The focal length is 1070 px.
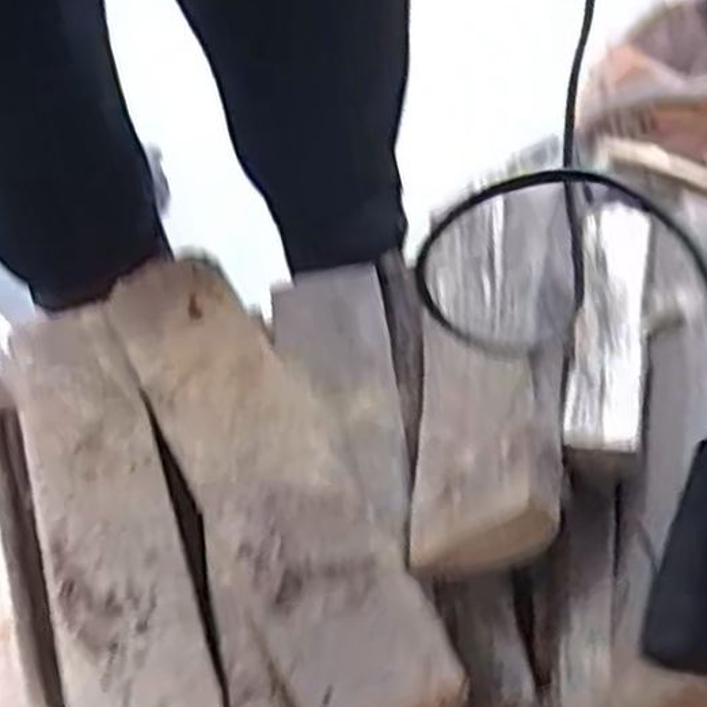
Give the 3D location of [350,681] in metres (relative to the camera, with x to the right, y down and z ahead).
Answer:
(-0.001, 0.126, 0.405)

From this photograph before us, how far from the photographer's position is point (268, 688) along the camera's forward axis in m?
0.457

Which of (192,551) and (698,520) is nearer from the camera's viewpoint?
(698,520)

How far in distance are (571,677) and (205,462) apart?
191mm

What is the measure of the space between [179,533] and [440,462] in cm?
12.8

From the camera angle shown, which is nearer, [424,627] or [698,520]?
[698,520]

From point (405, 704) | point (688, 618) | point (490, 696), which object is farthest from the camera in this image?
point (490, 696)

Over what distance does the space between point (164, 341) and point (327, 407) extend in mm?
86

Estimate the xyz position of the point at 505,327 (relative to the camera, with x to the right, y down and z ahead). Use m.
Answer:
(0.073, -0.012, 0.511)

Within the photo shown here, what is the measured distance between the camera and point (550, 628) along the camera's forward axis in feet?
1.600

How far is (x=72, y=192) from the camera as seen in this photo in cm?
77.4

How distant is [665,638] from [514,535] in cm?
14.9

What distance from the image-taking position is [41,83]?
726mm

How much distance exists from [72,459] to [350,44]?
340 millimetres

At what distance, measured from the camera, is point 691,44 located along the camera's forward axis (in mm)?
1234

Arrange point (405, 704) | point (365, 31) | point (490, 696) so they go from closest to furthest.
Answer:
1. point (405, 704)
2. point (490, 696)
3. point (365, 31)

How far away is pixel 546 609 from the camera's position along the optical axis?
1.632ft

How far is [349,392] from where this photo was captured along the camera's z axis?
56.3 cm

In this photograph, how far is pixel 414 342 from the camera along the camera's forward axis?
592 mm

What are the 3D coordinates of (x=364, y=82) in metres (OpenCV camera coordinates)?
(0.009, -0.182, 0.745)

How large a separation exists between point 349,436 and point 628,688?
185 millimetres

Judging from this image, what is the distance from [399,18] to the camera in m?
0.732

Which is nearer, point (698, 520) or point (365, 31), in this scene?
point (698, 520)
